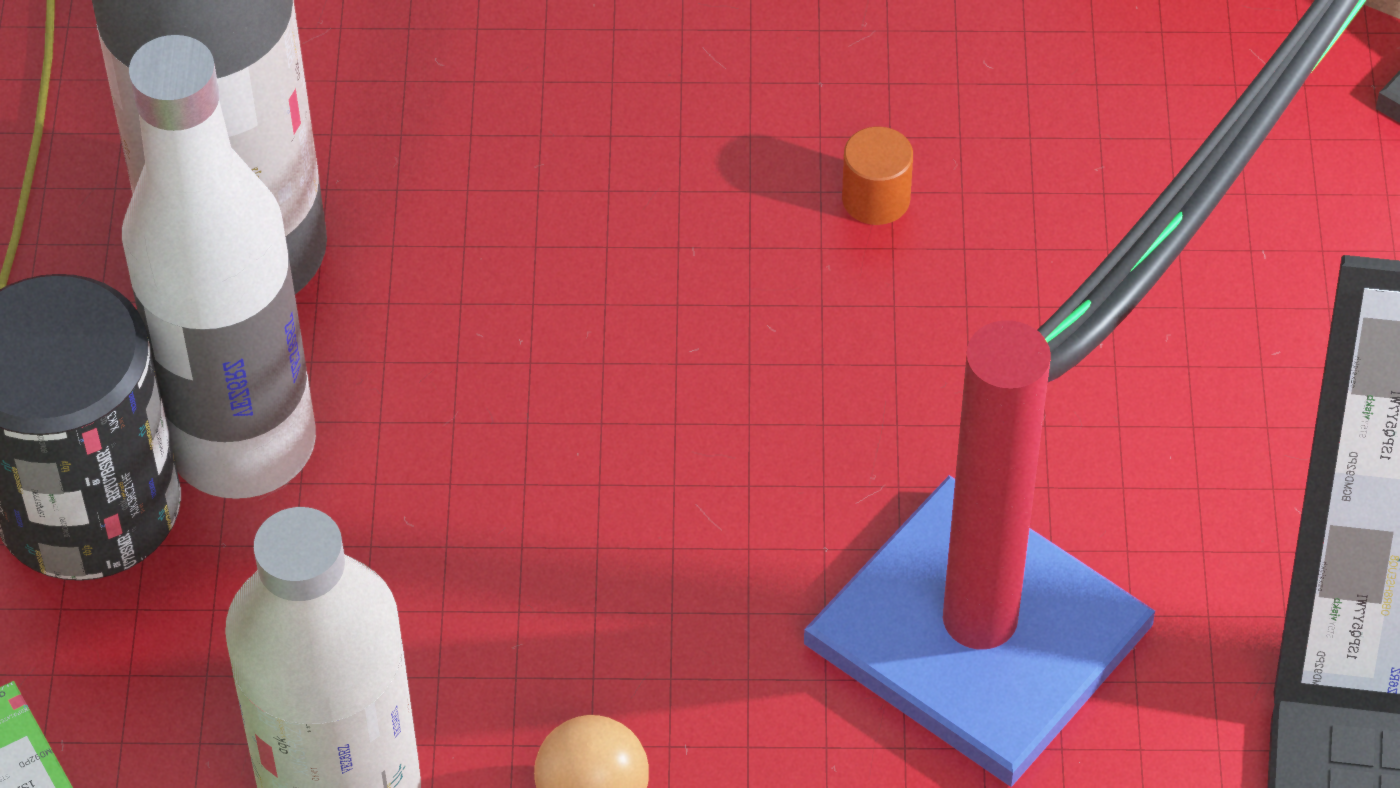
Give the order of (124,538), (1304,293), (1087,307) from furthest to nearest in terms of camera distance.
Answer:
(1304,293) > (124,538) > (1087,307)

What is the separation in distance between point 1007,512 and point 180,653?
33.3 cm

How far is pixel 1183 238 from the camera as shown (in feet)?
4.449

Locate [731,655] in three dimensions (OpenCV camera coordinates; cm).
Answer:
(1.2, 10.2, 143.5)

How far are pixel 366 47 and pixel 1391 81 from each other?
443mm

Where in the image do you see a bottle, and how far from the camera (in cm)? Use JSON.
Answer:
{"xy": [320, 663], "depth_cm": 128.0}

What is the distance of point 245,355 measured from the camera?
55.25 inches

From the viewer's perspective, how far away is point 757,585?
1453 millimetres

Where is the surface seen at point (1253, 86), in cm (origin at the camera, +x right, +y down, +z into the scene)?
(20.1, -11.2, 134.4)

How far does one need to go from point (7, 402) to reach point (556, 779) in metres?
0.247

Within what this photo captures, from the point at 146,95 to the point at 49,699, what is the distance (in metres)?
0.262

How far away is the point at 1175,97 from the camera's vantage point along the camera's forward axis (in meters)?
1.595

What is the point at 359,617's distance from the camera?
4.208 feet

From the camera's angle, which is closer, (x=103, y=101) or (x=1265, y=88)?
(x=1265, y=88)

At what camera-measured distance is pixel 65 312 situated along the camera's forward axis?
1.395 m

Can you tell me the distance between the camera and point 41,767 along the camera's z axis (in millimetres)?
1339

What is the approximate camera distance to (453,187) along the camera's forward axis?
61.76 inches

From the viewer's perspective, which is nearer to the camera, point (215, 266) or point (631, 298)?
point (215, 266)
